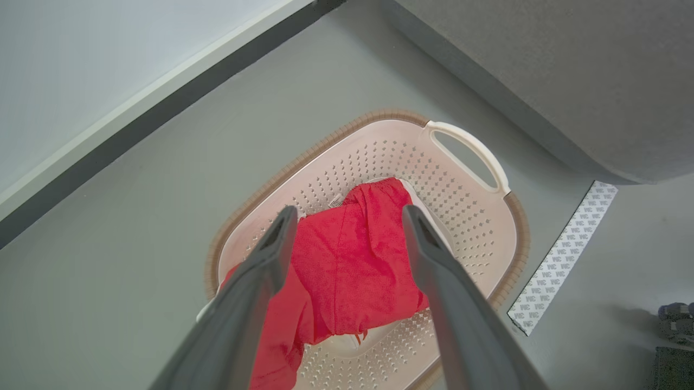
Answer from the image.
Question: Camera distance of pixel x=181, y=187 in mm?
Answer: 428 mm

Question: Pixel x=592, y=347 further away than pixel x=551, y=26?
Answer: Yes

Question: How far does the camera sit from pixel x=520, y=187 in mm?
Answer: 421 mm

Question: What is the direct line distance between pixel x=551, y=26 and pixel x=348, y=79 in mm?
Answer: 294 mm

